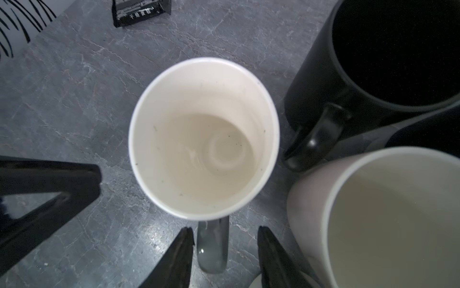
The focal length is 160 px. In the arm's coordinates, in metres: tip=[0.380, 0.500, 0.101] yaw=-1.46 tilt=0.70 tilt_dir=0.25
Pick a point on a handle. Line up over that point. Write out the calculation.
Handle: pixel (310, 147)
Going straight down, the gripper lands at: (232, 211)
Error right in the picture ≈ 0.058 m
Error up in the picture ≈ 0.049 m
Picture right, in the arm's axes = (cos(yaw), sin(yaw)) = (cos(-1.46), sin(-1.46)) = (0.111, -0.994)
Picture up, in the arm's axes = (-sin(yaw), cos(yaw)) = (0.994, 0.111)
Move = error right * picture right + error up * picture up = 0.058 * (0.111, -0.994) + 0.049 * (0.994, 0.111) = (0.055, -0.052) m
Goal = tip + move = (0.380, 0.500) + (0.055, -0.052) = (0.435, 0.448) m
Distance to move = sqrt(0.055^2 + (-0.052)^2) = 0.076 m
Lined up to begin with (within 0.02 m)? 0.076 >= 0.02, so no
